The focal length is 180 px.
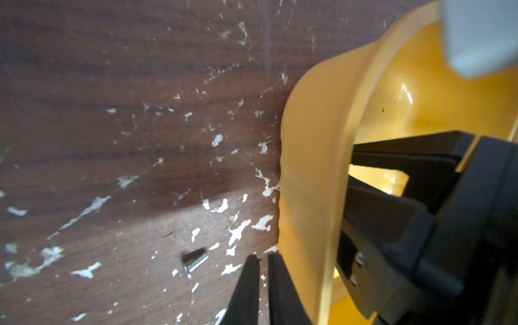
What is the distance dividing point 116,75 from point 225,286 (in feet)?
0.481

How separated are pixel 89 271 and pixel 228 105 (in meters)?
0.115

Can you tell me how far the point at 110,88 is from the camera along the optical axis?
0.083 metres

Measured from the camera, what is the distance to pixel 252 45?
0.103 metres

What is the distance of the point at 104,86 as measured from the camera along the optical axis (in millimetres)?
82

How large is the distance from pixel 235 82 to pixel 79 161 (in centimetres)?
8.5

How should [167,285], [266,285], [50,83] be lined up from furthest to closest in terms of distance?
1. [266,285]
2. [167,285]
3. [50,83]

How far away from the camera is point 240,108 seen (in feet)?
0.359

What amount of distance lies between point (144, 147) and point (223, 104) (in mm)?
47

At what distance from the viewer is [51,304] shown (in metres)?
0.096

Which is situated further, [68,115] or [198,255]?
[198,255]

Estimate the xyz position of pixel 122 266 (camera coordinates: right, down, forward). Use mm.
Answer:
(-81, 58, 106)

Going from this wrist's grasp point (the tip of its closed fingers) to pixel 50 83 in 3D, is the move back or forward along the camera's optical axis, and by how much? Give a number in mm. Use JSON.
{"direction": "back", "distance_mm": 21}

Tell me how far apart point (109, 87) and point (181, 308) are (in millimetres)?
140

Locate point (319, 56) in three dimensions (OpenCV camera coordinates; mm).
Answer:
(39, -65, 121)

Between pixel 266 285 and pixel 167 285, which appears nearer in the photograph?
pixel 167 285

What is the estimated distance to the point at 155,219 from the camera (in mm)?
107

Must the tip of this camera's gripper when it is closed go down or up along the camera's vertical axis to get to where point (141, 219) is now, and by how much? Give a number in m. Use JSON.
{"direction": "up", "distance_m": 0.019}

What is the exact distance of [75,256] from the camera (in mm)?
95

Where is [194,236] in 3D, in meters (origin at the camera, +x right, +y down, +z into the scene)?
(-0.044, 0.046, 0.120)

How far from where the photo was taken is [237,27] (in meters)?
0.097

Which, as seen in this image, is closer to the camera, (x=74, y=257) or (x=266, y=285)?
(x=74, y=257)

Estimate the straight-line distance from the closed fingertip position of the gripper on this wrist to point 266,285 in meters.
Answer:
0.085

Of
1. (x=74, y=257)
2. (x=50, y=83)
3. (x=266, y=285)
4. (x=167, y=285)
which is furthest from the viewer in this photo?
(x=266, y=285)

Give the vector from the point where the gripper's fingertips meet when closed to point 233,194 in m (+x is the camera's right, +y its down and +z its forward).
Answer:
(-0.019, -0.029, 0.028)

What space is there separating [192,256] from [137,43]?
118 mm

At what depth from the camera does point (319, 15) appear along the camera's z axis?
0.114 metres
